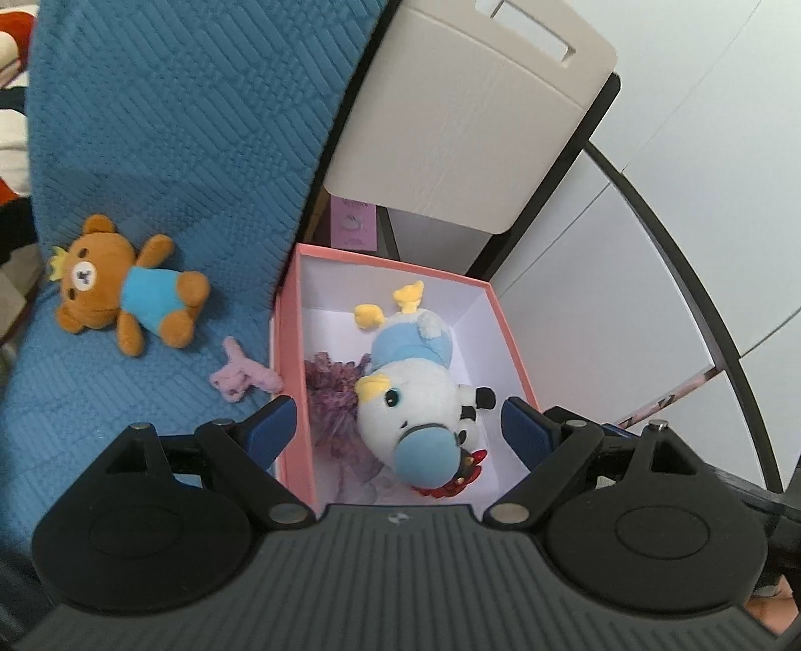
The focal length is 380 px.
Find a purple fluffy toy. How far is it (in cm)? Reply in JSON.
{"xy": [333, 401], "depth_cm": 42.0}
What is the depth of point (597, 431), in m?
0.095
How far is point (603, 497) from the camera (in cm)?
6.2
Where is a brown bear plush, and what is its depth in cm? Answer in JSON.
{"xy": [125, 296], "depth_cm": 37.1}
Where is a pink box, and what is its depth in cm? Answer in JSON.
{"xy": [288, 381], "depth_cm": 38.7}
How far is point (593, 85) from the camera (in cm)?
35.9
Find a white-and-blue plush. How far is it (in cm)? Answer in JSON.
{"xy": [416, 401], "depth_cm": 37.3}
